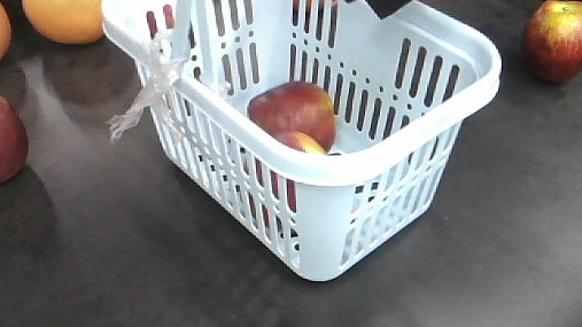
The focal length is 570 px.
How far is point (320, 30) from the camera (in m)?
0.631
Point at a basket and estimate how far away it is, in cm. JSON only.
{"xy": [386, 110], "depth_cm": 49.9}
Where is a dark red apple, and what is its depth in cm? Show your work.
Pixel: (296, 104)
Opposite edges: (254, 97), (334, 121)
Size in the image = √((334 - 254)² + (121 - 97)²) = 84 px
Actual size ≈ 7.5 cm
Depth = focal length × actual size / size in the image = 570 × 7.5 / 84 = 50.9 cm
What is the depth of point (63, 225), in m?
0.480
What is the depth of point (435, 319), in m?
0.434
